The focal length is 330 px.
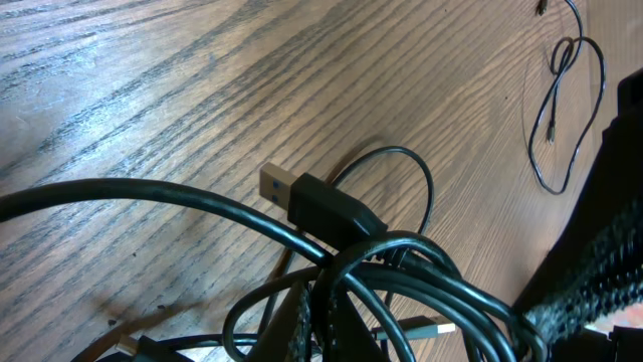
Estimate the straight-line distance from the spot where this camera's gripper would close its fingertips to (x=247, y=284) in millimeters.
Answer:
76

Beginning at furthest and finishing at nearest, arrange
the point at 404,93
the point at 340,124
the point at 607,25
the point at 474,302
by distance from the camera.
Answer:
the point at 607,25, the point at 404,93, the point at 340,124, the point at 474,302

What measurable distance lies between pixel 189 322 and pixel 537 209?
509 millimetres

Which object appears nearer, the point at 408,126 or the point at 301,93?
the point at 301,93

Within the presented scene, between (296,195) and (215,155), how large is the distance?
6.9 centimetres

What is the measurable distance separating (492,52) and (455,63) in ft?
0.30

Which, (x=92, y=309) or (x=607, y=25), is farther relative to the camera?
(x=607, y=25)

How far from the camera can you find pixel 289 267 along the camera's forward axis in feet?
0.58

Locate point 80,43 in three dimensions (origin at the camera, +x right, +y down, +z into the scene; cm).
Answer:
(-8.3, -4.8, 11.1)

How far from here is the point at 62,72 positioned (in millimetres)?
109

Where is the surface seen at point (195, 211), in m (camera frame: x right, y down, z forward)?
(-0.055, 0.013, 0.141)

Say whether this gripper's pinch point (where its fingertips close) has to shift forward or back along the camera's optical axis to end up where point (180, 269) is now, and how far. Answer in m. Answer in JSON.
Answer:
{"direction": "forward", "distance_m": 0.043}

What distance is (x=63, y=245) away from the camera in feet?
0.36

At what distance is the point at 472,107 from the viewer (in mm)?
321

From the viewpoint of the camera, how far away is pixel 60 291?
0.11 meters

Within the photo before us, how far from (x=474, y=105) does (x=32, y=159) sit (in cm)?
33.7

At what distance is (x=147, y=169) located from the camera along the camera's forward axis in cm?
12.7

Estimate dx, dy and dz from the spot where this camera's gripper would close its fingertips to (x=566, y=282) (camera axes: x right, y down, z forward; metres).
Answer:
(0.073, -0.004, 0.000)

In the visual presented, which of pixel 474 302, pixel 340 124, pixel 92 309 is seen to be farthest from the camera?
pixel 340 124

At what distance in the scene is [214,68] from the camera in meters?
0.14

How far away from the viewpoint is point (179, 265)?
0.14 meters

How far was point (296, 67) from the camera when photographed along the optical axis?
174 millimetres

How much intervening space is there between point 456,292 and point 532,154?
45.7 centimetres

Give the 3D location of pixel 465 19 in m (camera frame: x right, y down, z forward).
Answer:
(0.133, -0.151, 0.302)

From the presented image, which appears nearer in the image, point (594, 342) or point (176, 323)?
point (176, 323)

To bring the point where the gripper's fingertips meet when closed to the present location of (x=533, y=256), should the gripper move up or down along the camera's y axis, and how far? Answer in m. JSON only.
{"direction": "down", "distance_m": 0.079}

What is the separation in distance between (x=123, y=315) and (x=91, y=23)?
10.7 cm
